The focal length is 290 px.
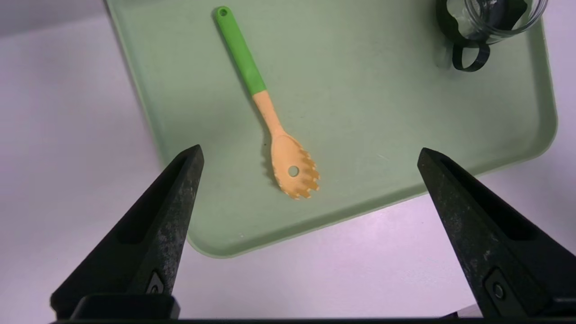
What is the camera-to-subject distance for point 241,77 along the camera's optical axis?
0.252 metres

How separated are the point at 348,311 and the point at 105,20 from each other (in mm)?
341

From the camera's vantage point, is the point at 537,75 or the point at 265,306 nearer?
the point at 265,306

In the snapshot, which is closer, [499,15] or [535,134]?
[499,15]

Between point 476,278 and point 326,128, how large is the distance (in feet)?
0.636

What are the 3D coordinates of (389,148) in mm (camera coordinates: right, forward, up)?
(98, 279, 15)

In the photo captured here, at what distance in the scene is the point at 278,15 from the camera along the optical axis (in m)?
0.253

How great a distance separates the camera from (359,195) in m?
0.278

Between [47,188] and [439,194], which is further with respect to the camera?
[47,188]

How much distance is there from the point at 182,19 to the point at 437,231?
312 mm

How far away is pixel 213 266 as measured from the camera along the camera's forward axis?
0.863 ft

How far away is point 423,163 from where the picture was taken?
121mm

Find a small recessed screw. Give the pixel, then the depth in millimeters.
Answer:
(499, 291), 77 millimeters

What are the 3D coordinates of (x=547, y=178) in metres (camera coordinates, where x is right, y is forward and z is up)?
(0.281, 0.310, -0.016)

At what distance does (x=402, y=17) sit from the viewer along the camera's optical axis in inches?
10.66

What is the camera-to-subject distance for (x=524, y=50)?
0.963ft

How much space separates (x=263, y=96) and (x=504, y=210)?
0.632 ft

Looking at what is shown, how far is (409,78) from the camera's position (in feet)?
0.907
